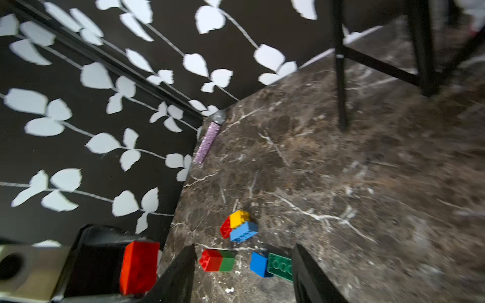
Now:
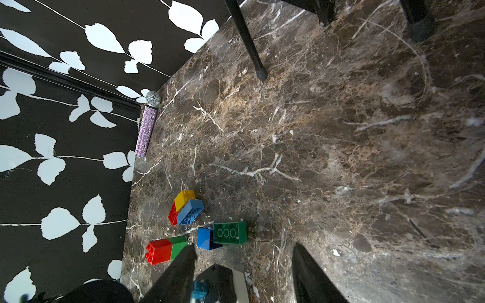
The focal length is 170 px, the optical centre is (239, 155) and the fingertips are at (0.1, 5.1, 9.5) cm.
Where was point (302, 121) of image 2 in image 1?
[385, 184]
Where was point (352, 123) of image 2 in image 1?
[449, 204]
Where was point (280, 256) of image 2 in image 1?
out of view
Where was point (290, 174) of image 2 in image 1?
[364, 232]
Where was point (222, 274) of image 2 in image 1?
out of view
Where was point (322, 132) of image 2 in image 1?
[409, 202]
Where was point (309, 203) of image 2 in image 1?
[384, 270]
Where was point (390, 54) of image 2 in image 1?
out of view
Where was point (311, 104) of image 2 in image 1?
[399, 170]
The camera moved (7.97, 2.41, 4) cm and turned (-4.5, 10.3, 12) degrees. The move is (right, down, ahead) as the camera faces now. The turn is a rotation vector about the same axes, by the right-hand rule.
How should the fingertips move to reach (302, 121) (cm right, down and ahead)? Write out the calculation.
Same point in image 1: (385, 184)
Lens distortion: small
Corrected for the turn = (385, 184) rotated by (4.5, -10.3, -12) degrees = (339, 144)
Parallax in x = 339 - 302 = 37 px
Pixels from centre = 339 - 239 = 100 px
Depth = (focal length * move right - pixels from centre * move ahead) / parallax = (170 * 7.97 - 100 * 4) / 37 = (1354.9 - 400) / 37 = 954.9 / 37 = 25.8 cm
Right of the camera ~ 9.5 cm
Down from the camera ~ -4.8 cm
Offset = (right, down, depth) - fingertips = (9.5, -4.8, 25.8) - (0.1, 5.1, 9.5) = (9.4, -9.9, 16.3) cm
Between the fingers? no
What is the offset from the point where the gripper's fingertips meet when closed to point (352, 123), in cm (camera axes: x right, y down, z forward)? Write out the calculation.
Same point in image 1: (449, 204)
Lens distortion: small
Corrected for the turn = (449, 204) rotated by (4.5, -10.3, -12) degrees = (387, 149)
Parallax in x = 387 - 352 = 35 px
Pixels from centre = 387 - 239 = 148 px
Depth = (focal length * move right - pixels from centre * move ahead) / parallax = (170 * 7.97 - 148 * 4) / 35 = (1354.9 - 592) / 35 = 762.9 / 35 = 21.8 cm
Right of the camera ~ 14.4 cm
Down from the camera ~ -3.9 cm
Offset = (right, down, depth) - fingertips = (14.4, -3.9, 21.8) - (0.1, 5.1, 9.5) = (14.3, -9.0, 12.3) cm
Between the fingers? no
